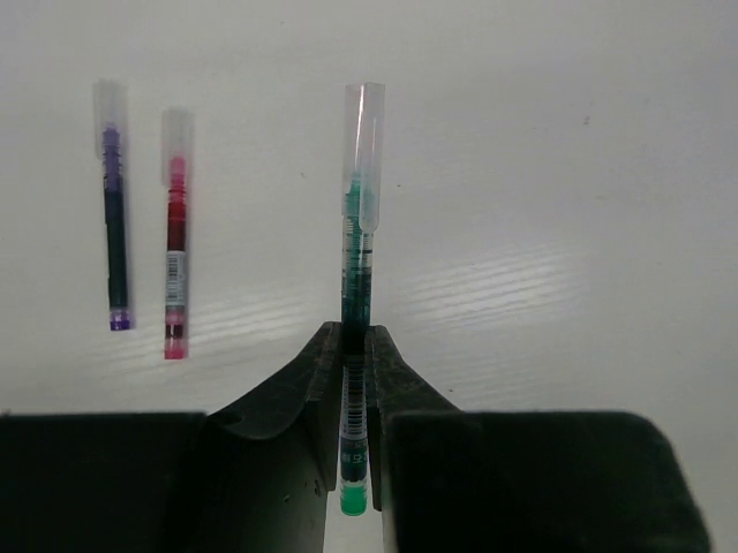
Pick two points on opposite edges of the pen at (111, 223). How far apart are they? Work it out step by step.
True size ≈ 14.1 cm
Opposite edges: (109, 81), (114, 329)
Size in the image = √((114 - 109)² + (329 - 81)²) = 248 px
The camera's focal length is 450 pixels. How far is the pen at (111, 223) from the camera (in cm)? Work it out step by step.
Distance = focal length × true size / size in the image = 450 × 14.1 / 248 = 25.6 cm
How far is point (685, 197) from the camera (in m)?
0.283
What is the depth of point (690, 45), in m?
0.296
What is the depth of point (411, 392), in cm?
8.8
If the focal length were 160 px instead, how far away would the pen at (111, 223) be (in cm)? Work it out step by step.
Distance = focal length × true size / size in the image = 160 × 14.1 / 248 = 9.1 cm
